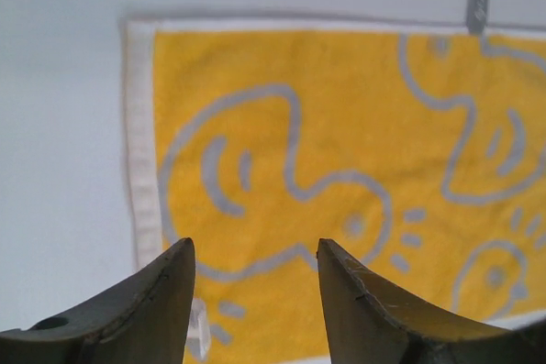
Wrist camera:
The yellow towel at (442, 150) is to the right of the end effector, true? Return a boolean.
true
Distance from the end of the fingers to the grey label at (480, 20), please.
That's about 256 mm.
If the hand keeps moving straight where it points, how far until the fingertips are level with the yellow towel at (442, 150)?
135 mm ahead.
